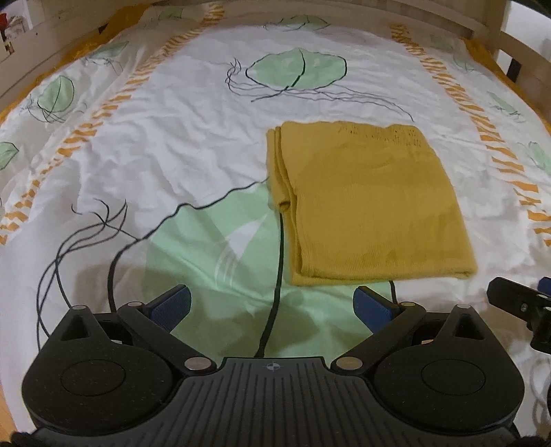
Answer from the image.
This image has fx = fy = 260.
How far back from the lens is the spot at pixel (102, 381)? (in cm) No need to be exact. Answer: 5
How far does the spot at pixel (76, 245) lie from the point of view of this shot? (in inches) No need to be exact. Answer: 6
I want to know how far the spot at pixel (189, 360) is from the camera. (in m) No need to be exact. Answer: 0.06
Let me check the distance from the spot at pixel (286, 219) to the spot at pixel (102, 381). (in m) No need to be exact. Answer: 0.22
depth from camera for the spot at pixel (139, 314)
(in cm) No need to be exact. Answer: 8
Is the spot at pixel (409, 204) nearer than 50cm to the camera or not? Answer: yes
